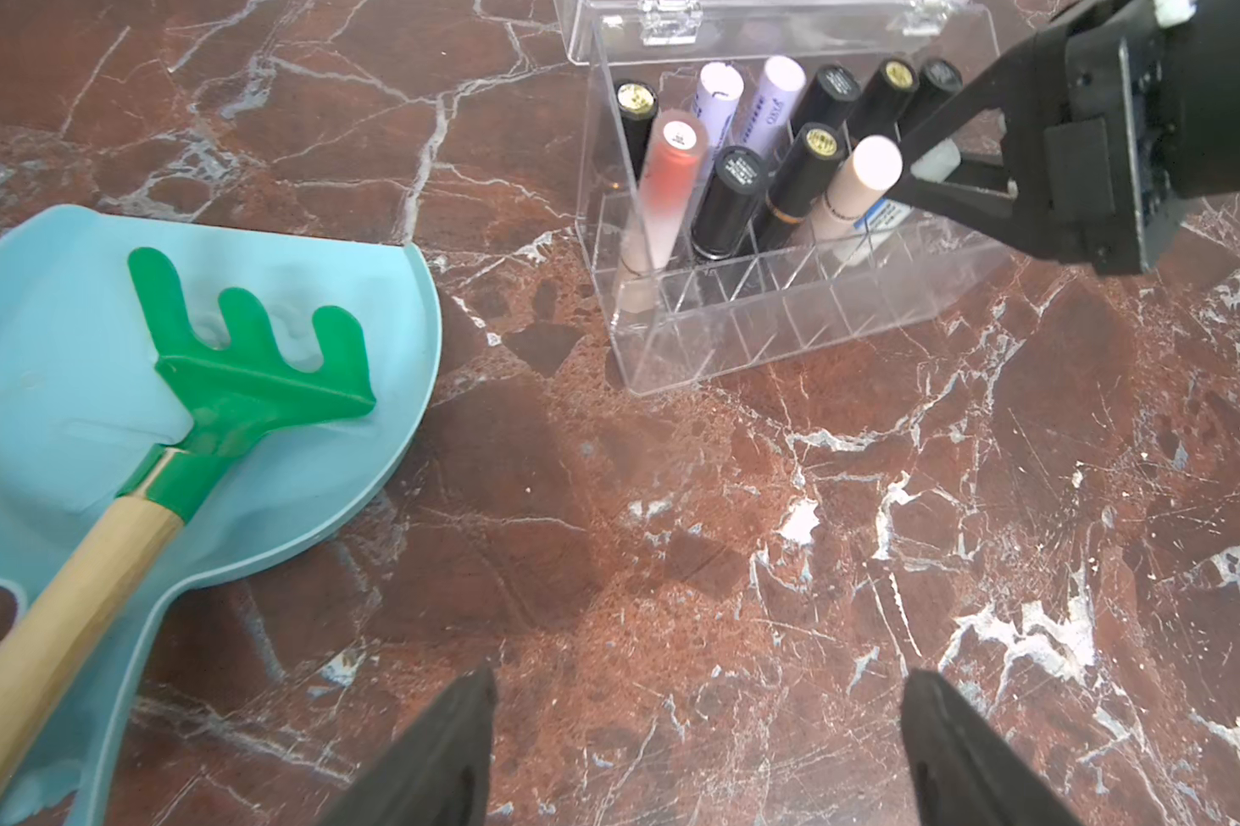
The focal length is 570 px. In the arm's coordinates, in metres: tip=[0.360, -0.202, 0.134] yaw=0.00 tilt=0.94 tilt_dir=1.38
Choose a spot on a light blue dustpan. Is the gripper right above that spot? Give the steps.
Light blue dustpan: at (18, 402)
Spot straight below the gripper: (608, 687)
Offset right in the image ≈ -0.200 m
Offset up in the image ≈ 0.079 m
Image right, in the arm's axes = (cos(yaw), sin(yaw)) = (cos(0.00), sin(0.00)) = (1.000, 0.000)
Image up, in the arm's axes = (-sin(yaw), cos(yaw)) = (0.000, 1.000)
Move = offset right · image right + offset up · image up = -0.200 · (1.000, 0.000) + 0.079 · (0.000, 1.000) = (-0.200, 0.079) m
New position = tip + move = (0.360, -0.202) + (-0.200, 0.079) = (0.160, -0.123) m
Distance to move = √((-0.200)² + 0.079²) = 0.215 m
Lined up (within 0.02 m)? 0.215 ≥ 0.02, so no
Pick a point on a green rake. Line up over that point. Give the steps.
Green rake: at (254, 369)
Spot straight below the gripper: (608, 687)
Offset right in the image ≈ -0.130 m
Offset up in the image ≈ 0.093 m
Image right, in the arm's axes = (cos(yaw), sin(yaw)) = (cos(0.00), sin(0.00)) = (1.000, 0.000)
Image up, in the arm's axes = (-sin(yaw), cos(yaw)) = (0.000, 1.000)
Move = offset right · image right + offset up · image up = -0.130 · (1.000, 0.000) + 0.093 · (0.000, 1.000) = (-0.130, 0.093) m
New position = tip + move = (0.360, -0.202) + (-0.130, 0.093) = (0.230, -0.109) m
Distance to move = √((-0.130)² + 0.093²) = 0.160 m
Lined up to begin with (within 0.02 m)? 0.160 ≥ 0.02, so no
